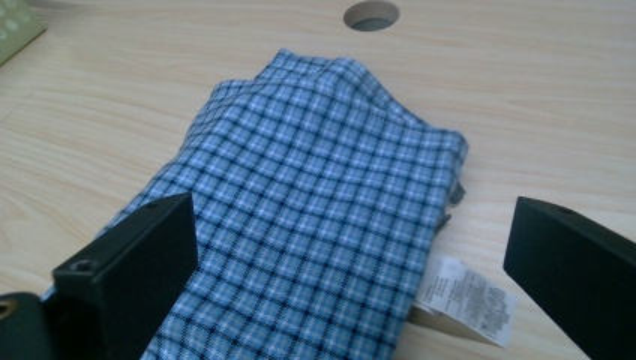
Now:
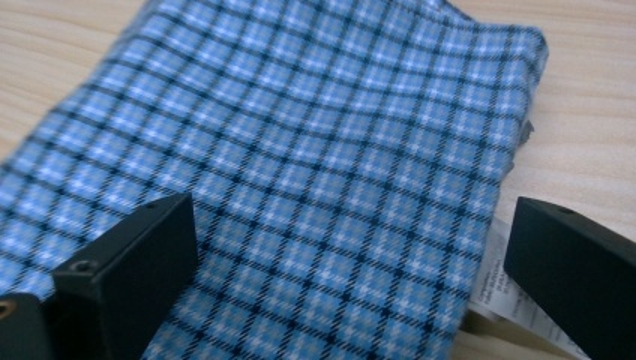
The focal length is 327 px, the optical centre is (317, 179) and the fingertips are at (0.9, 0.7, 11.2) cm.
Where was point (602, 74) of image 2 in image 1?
[512, 156]
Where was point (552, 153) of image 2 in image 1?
[479, 208]
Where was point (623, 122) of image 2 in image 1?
[523, 188]
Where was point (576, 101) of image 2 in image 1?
[494, 173]
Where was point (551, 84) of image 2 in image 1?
[479, 162]
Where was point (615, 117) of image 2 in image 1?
[518, 185]
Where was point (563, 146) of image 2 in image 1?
[485, 203]
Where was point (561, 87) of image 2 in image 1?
[486, 164]
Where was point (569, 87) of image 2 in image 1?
[490, 164]
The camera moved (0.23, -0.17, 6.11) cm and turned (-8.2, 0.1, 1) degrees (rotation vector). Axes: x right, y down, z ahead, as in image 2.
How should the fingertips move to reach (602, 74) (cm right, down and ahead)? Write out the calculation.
In image 1: (512, 156)
Lens distortion: small
Corrected for the turn = (512, 156) rotated by (8.2, -0.1, -1) degrees = (515, 105)
Parallax in x = 515 − 602 = -87 px
Pixels from centre = 515 − 317 = 198 px
Depth = (focal length × move right − pixels from centre × move ahead) / parallax = (327 × 0.23 − 198 × 6.11) / (-87) = (75.21 − 1209.78) / (-87) = -1134.57 / (-87) = 13.0 cm
Right of the camera = (x − centre x) × depth / focal length = (602 − 317) × 13.0 / 327 = 11.3 cm
Down from the camera = (y − centre y) × depth / focal length = (74 − 179) × 13.0 / 327 = -4.2 cm
Offset = (right, down, depth) − fingertips = (11.3, -4.2, 13.0) − (0.9, 0.7, 11.2) = (10.4, -4.9, 1.8) cm
Between the fingers? no
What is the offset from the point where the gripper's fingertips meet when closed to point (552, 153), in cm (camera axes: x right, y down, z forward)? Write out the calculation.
In image 1: (479, 208)
Lens distortion: small
Corrected for the turn = (479, 208) rotated by (8.2, -0.1, -1) degrees = (478, 158)
Parallax in x = 478 − 552 = -74 px
Pixels from centre = 478 − 317 = 161 px
Depth = (focal length × move right − pixels from centre × move ahead) / parallax = (327 × 0.23 − 161 × 6.11) / (-74) = (75.21 − 983.71) / (-74) = -908.5 / (-74) = 12.3 cm
Right of the camera = (x − centre x) × depth / focal length = (552 − 317) × 12.3 / 327 = 8.8 cm
Down from the camera = (y − centre y) × depth / focal length = (153 − 179) × 12.3 / 327 = -1.0 cm
Offset = (right, down, depth) − fingertips = (8.8, -1.0, 12.3) − (0.9, 0.7, 11.2) = (7.9, -1.7, 1.1) cm
Between the fingers? no
